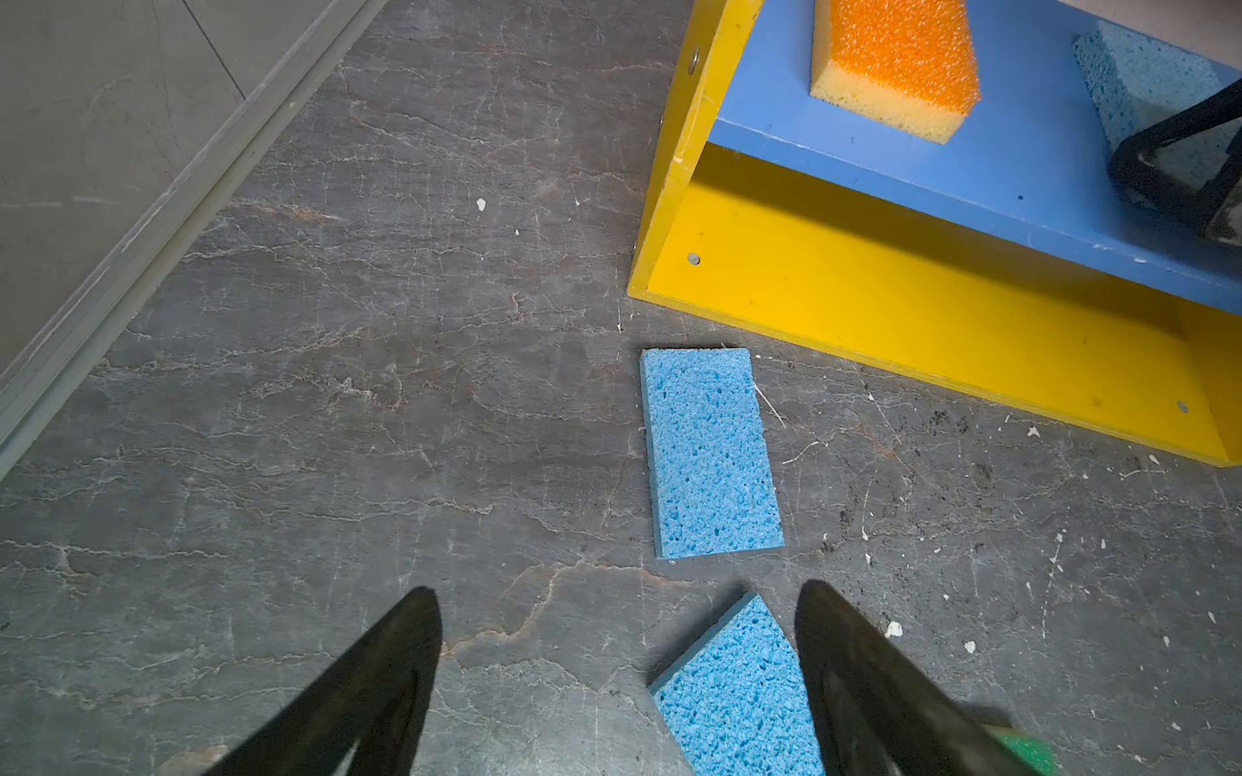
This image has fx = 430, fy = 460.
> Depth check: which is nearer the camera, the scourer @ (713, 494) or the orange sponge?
The orange sponge.
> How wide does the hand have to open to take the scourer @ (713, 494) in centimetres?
About 7.6 centimeters.
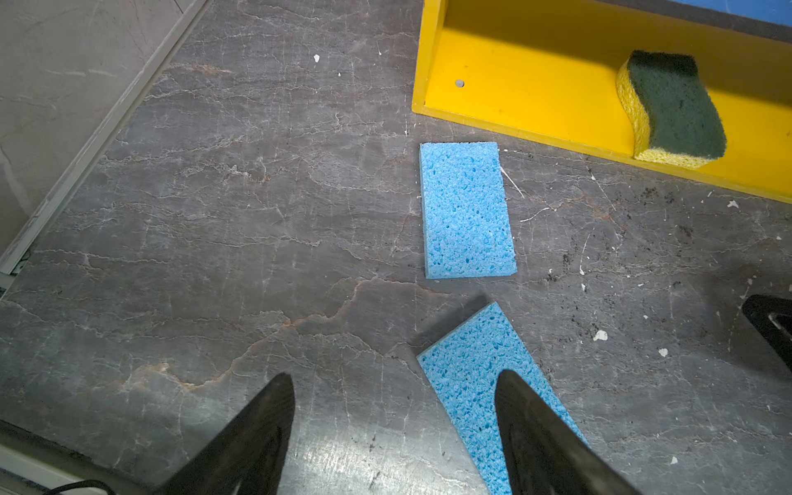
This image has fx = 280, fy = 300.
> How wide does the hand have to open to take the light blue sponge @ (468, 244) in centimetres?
About 7.6 centimeters.
